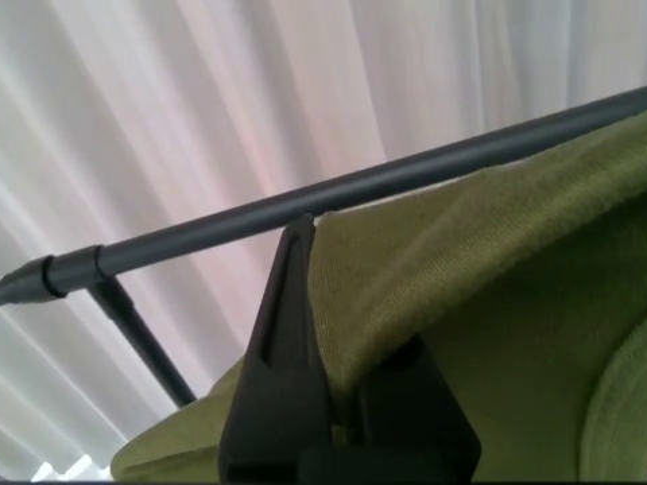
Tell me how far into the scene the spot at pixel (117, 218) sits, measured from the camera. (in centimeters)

98.3 cm

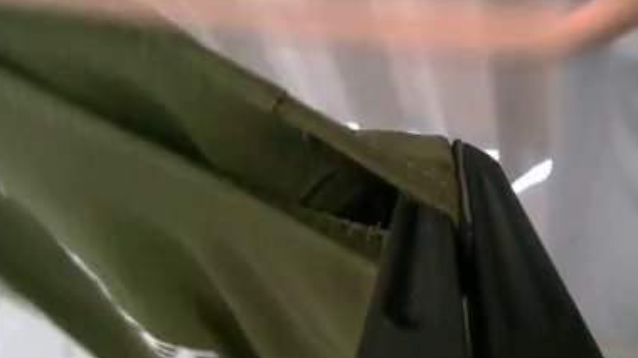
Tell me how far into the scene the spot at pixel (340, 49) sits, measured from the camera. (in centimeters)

133.0 cm

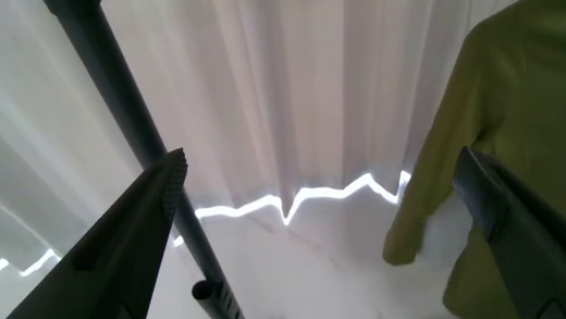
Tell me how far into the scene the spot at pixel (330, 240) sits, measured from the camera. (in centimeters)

125.4 cm

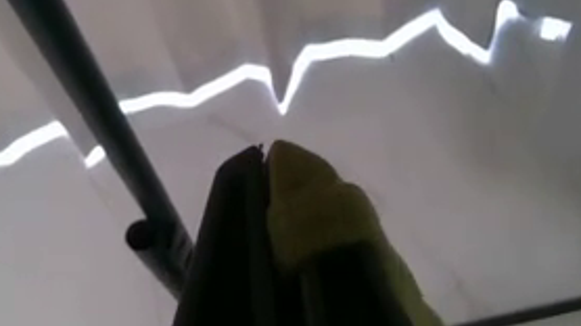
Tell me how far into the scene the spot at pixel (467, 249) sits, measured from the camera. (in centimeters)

120.4 cm

